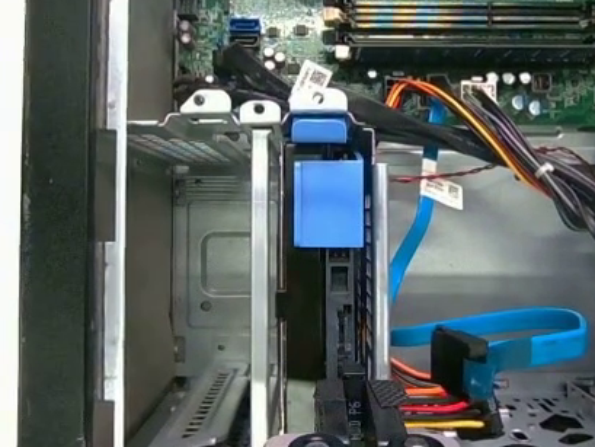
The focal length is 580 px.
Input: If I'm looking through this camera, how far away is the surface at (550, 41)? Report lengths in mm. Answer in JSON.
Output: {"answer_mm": 304}
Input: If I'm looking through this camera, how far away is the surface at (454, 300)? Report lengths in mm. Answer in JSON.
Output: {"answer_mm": 335}
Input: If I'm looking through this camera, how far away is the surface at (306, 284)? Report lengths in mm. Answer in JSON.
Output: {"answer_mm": 181}
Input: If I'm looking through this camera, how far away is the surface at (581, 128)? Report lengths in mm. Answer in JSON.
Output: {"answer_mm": 319}
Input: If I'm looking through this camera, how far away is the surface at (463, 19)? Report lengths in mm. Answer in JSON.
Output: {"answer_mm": 305}
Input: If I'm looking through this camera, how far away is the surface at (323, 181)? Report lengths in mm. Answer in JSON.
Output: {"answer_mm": 175}
